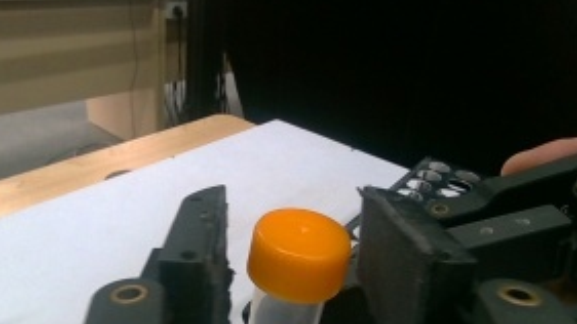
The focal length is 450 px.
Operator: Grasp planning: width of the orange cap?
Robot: Approx. 0.020 meters.
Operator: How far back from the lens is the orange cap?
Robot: Approx. 0.091 meters.
